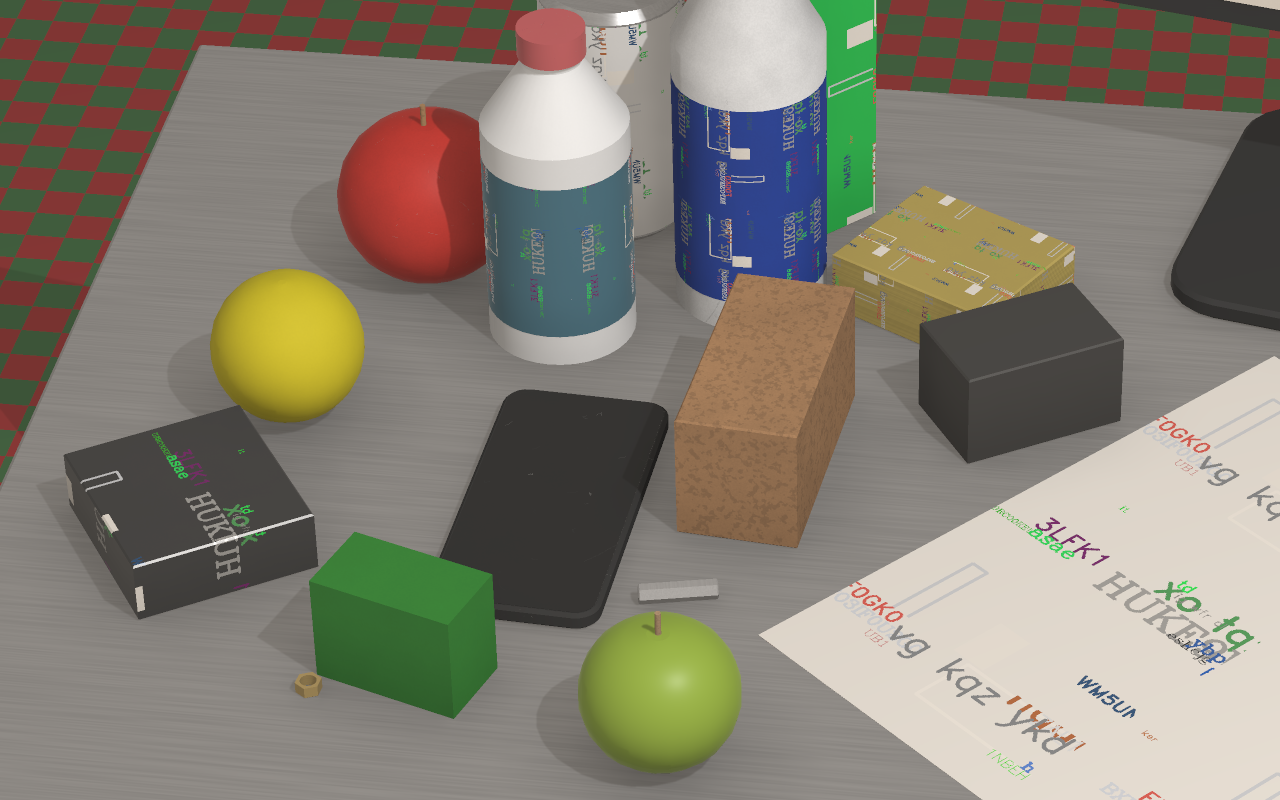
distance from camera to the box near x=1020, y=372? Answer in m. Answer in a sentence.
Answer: It's about 1.95 metres away.
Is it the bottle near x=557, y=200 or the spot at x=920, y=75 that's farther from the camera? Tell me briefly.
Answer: the spot at x=920, y=75
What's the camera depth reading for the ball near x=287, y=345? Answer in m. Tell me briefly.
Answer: Depth: 1.96 metres.
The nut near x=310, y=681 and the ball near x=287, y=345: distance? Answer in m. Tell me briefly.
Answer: About 0.17 metres, straight-line.
